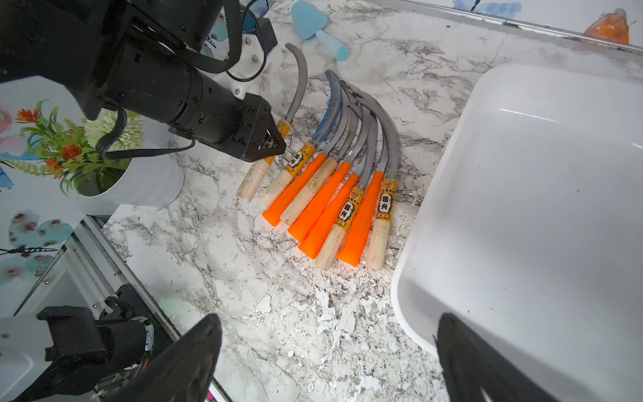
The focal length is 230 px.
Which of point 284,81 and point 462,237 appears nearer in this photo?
point 462,237

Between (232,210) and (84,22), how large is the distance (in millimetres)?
321

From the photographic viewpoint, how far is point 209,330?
0.09m

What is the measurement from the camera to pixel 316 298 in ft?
1.10

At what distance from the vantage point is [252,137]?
234 mm

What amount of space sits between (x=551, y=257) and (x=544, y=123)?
0.18 meters

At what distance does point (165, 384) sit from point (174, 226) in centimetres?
44.3

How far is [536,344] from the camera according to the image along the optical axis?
0.854 feet

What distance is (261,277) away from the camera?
0.37 meters

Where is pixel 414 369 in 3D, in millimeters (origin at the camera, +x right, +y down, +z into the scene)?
(115, 199, 283)

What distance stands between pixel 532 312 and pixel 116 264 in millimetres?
678

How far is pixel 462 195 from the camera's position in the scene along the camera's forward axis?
1.071 ft

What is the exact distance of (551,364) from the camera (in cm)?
25.2

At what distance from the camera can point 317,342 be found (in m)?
0.32

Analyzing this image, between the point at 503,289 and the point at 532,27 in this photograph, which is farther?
the point at 532,27

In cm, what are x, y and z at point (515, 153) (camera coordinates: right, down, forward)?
(27.8, -6.2, 32.4)

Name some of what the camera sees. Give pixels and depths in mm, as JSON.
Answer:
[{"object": "light blue trowel", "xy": [313, 24], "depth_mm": 491}, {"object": "potted plant", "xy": [146, 180], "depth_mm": 379}, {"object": "white storage box", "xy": [522, 209], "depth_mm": 302}]
